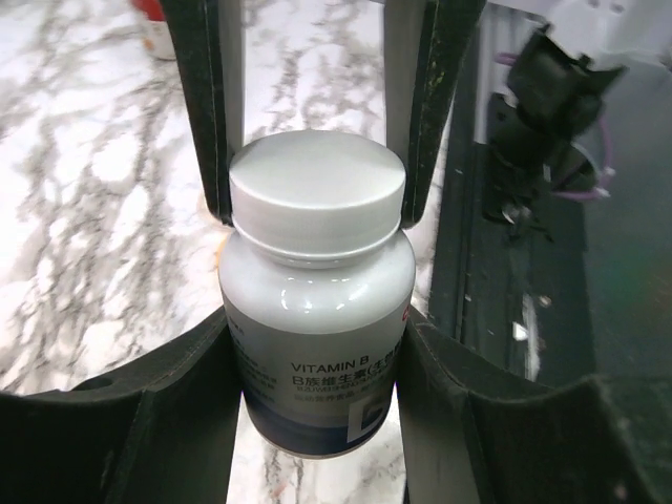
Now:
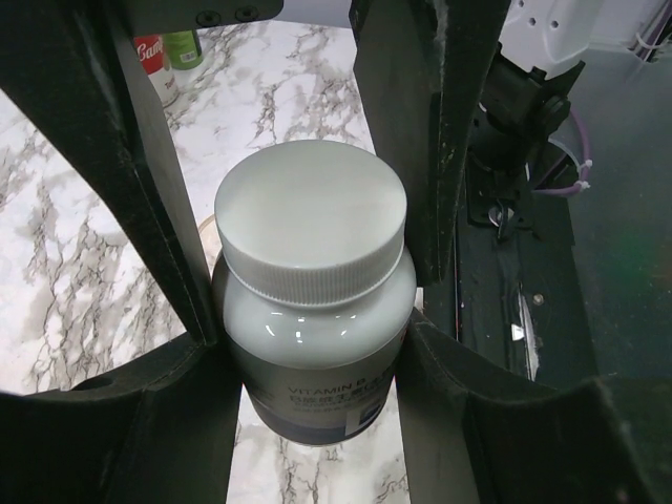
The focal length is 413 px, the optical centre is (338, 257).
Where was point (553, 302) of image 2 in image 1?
[559, 305]
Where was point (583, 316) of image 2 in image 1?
[587, 324]
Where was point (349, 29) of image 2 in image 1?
[380, 5]
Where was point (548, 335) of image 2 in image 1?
[551, 337]
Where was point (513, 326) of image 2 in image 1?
[516, 324]
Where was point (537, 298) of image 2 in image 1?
[543, 300]
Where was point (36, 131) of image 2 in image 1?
[44, 65]
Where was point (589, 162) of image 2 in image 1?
[611, 170]
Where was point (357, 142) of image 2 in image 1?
[377, 120]
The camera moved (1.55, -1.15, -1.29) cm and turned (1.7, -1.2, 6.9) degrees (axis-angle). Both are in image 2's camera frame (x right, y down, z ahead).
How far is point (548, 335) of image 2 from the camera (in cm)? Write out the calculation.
In image 1: (551, 337)
Lens distortion: small
Without the rotation = (551, 337) rotated by (-1.7, 1.2, -6.9) degrees = (572, 324)
Disparity in x = 572 - 548 = 24 px
Pixels from centre = 572 - 338 = 234 px
Depth = (focal length * move right - pixels from centre * move ahead) / disparity = (413 * 1.55 - 234 * (-1.29)) / 24 = (640.15 - (-301.86)) / 24 = 942.01 / 24 = 39.3 cm
